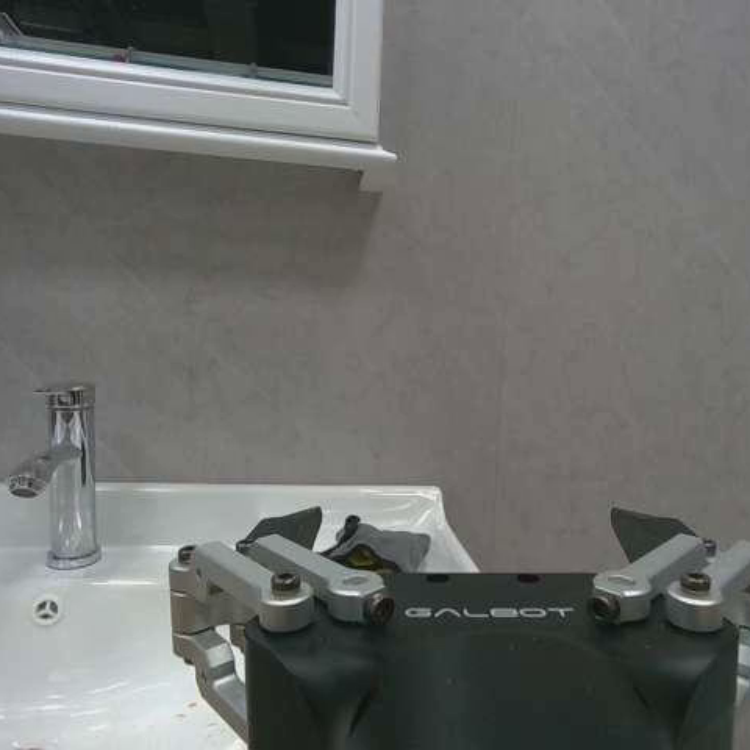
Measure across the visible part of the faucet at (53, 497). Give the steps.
Physical size: about 18.7 cm
Opposite edges: (49, 388), (56, 568)
Size in pixels = sqrt((56 - 49)^2 + (568 - 388)^2) = 180 px
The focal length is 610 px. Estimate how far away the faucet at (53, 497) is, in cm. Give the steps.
Depth = focal length * physical size / size in pixels = 610 * 18.7 / 180 = 63.4 cm
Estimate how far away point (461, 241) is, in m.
0.76
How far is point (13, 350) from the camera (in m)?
0.67
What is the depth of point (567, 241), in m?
0.78
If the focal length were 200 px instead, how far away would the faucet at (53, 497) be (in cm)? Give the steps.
Depth = focal length * physical size / size in pixels = 200 * 18.7 / 180 = 20.8 cm
